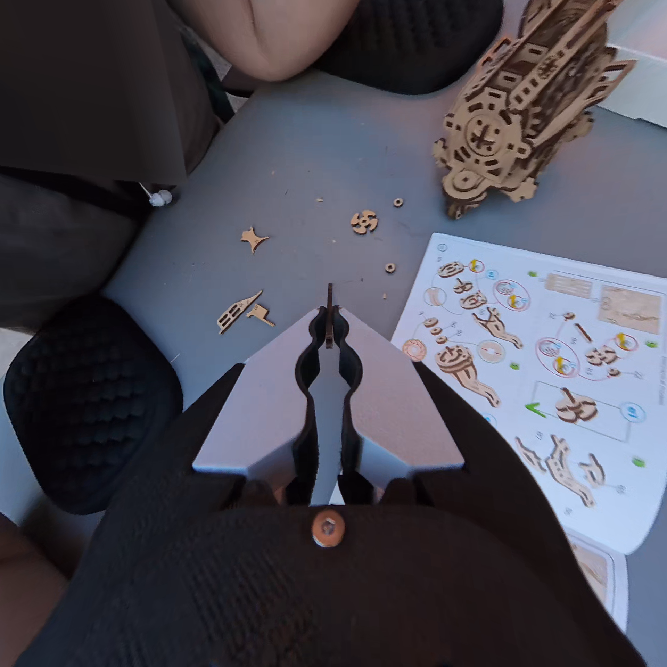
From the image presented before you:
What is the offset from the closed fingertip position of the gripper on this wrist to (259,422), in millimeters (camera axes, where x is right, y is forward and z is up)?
(-18, -78, -37)

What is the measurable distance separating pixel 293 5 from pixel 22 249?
0.958 feet

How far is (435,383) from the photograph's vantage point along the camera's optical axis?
0.087m

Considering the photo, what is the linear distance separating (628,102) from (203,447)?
0.330 meters

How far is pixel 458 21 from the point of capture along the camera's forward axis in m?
0.245

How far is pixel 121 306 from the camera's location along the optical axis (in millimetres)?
267

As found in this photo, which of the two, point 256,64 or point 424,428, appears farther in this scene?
point 256,64

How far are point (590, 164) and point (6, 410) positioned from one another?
502mm

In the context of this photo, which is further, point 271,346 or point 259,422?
point 271,346

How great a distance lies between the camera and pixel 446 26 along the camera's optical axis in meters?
0.246

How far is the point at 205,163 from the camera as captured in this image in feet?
0.986

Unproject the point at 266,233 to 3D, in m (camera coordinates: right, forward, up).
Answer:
(-0.060, 0.253, 0.090)

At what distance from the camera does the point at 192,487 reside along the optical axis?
60mm

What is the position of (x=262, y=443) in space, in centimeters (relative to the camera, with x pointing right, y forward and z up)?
(-1.7, 6.9, -2.7)

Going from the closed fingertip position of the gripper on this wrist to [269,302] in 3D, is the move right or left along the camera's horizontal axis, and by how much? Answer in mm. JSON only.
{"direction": "left", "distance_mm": 51}

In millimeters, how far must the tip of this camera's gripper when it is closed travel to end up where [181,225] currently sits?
221

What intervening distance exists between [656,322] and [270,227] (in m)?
0.274

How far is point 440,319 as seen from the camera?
0.193 metres

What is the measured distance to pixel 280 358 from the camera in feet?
0.321

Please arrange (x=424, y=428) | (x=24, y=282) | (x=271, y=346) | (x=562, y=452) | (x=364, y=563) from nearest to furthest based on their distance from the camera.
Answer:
(x=364, y=563), (x=424, y=428), (x=271, y=346), (x=562, y=452), (x=24, y=282)

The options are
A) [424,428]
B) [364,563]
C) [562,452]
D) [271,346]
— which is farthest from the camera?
[562,452]

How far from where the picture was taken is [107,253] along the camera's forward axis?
0.272m

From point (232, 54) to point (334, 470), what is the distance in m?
0.387

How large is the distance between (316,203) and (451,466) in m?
0.239

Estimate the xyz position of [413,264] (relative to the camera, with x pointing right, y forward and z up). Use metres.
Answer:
(0.060, 0.210, 0.052)

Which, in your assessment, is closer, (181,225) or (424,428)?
(424,428)

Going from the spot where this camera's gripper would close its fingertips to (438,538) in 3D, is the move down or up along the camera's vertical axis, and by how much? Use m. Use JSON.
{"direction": "down", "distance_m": 0.049}
